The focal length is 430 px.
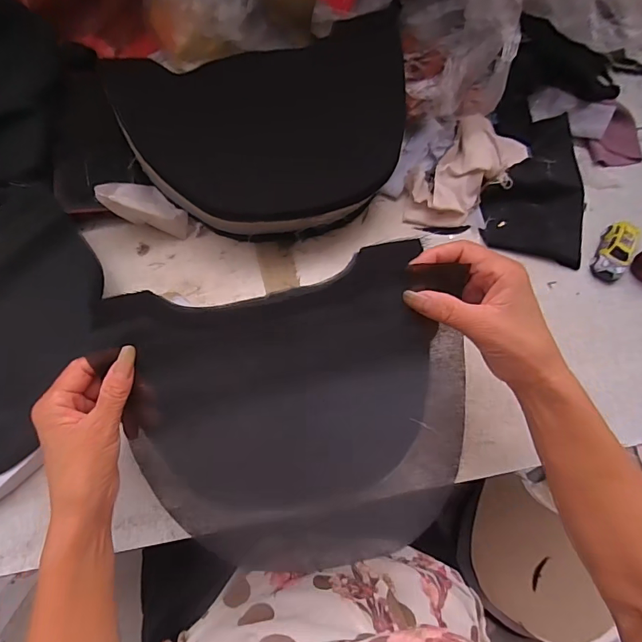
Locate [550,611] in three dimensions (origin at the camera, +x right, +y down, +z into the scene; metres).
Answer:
(0.347, 0.445, 0.658)

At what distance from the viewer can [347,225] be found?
1.532 ft

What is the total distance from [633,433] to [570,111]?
1.164 feet

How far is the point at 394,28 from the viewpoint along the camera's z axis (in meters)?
0.474

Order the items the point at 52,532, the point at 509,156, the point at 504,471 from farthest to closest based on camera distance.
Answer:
the point at 509,156
the point at 504,471
the point at 52,532

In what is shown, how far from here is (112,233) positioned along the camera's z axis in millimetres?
435

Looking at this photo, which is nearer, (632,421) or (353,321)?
(353,321)

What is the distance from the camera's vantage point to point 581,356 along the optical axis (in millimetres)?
460

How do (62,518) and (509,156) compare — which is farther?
(509,156)

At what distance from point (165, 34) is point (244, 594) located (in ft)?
1.981

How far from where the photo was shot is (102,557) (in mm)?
287

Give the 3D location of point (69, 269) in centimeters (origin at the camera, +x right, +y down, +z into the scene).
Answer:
(-23.3, -4.6, 38.5)

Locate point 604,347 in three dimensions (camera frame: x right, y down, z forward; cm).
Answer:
(28.5, 3.0, 46.2)

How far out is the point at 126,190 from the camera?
1.407ft

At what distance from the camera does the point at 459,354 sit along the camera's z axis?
336mm

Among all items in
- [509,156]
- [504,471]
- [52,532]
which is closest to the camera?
[52,532]

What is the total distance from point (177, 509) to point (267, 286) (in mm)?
227

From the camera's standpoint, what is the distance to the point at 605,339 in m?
0.465

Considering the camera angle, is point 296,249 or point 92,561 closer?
point 92,561

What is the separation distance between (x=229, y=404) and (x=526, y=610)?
2.124 ft

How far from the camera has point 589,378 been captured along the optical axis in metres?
0.453

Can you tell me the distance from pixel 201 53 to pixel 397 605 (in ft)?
1.975

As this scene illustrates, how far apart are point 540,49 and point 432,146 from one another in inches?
6.40
